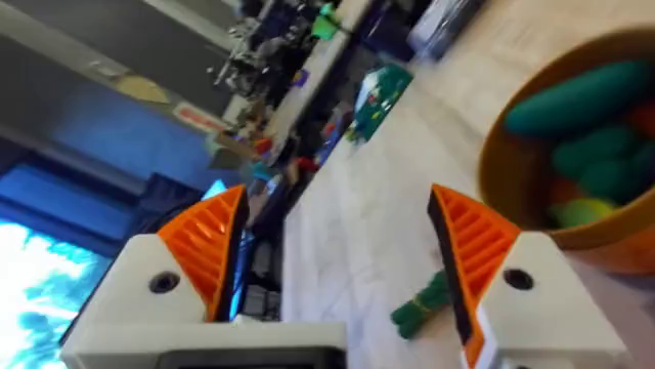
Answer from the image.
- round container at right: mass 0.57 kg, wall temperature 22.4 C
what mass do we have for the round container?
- 0.57 kg
- Is the orange bucket near 493,169 nearer the camera than the surface at 172,139 is? Return a boolean.
- true
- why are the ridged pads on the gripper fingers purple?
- They're orange, not purple.
- Checking: how far is the surface at 540,135 from my camera right now?
- approx. 26.4 centimeters
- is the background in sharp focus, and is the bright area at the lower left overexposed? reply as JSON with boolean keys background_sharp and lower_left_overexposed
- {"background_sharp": false, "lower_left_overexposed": true}
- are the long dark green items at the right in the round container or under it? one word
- In
- What's the 3D distance the surface at 404,274 to the orange bucket near 493,169?
- approx. 23.0 centimeters
